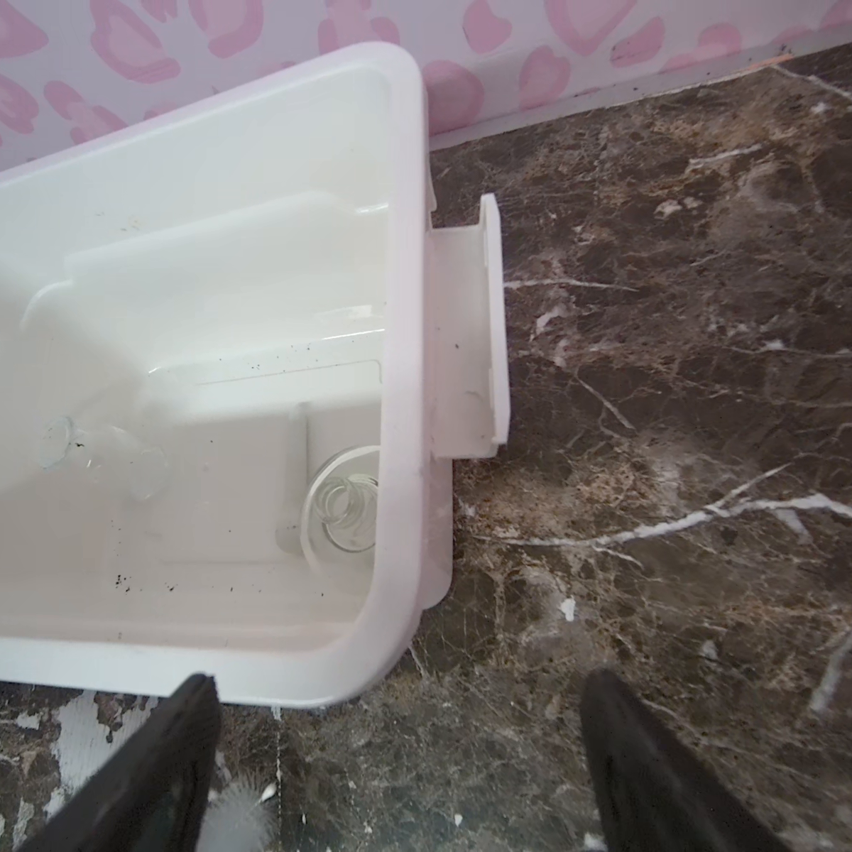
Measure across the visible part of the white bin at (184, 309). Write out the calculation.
Actual size ≈ 23.0 cm
Edge pixels: (107, 689), (166, 116)
Size in pixels = sqrt((166 - 107)^2 + (689 - 116)^2) = 576 px
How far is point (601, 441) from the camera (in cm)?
28.9
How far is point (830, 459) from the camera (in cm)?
25.0
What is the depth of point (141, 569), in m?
0.362
